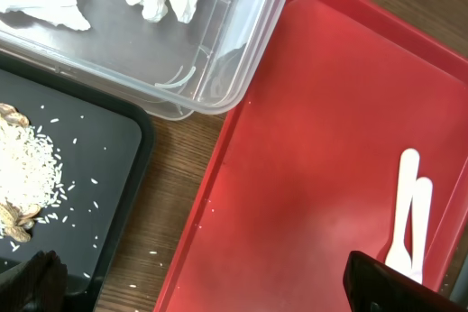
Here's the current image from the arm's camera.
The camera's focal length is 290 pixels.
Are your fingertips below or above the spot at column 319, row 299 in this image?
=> Above
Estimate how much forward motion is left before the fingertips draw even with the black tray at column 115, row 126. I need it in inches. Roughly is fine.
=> 7 in
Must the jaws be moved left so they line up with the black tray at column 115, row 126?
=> Yes
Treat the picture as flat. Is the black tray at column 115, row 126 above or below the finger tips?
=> Above
